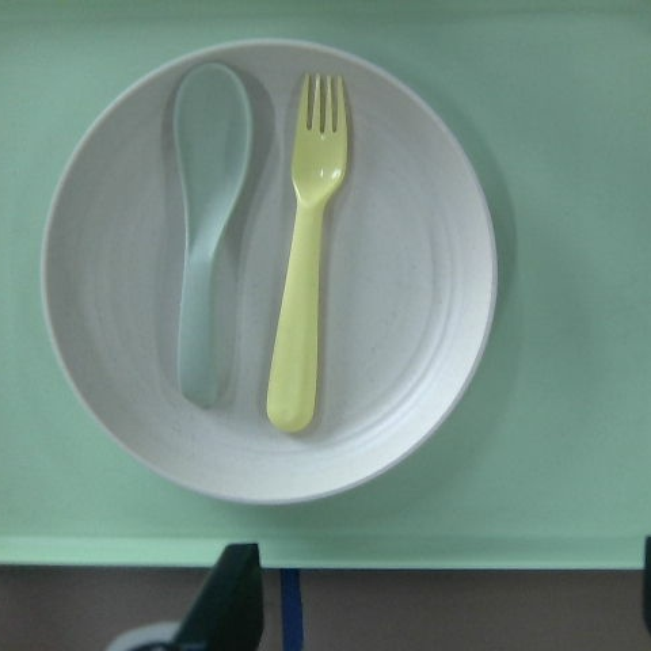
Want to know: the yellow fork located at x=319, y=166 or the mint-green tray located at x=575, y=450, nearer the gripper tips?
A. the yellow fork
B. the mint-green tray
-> B. the mint-green tray
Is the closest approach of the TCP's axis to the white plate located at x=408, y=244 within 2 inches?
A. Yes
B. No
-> B. No
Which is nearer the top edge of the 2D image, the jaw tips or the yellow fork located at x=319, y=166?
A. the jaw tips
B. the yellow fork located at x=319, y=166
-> B. the yellow fork located at x=319, y=166
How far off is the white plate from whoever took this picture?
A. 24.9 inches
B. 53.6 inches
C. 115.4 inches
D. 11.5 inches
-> D. 11.5 inches
